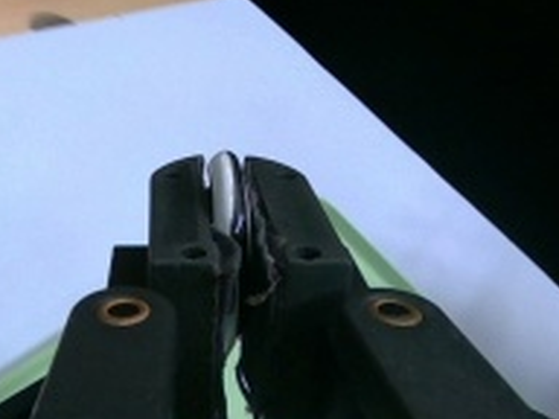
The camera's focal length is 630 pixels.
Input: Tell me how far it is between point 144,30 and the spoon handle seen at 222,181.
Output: About 0.483 m
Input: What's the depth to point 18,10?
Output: About 0.492 m
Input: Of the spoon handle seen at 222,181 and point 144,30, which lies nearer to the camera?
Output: The spoon handle seen at 222,181
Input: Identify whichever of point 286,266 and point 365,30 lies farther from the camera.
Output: Point 365,30
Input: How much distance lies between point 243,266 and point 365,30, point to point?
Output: About 1.256 m
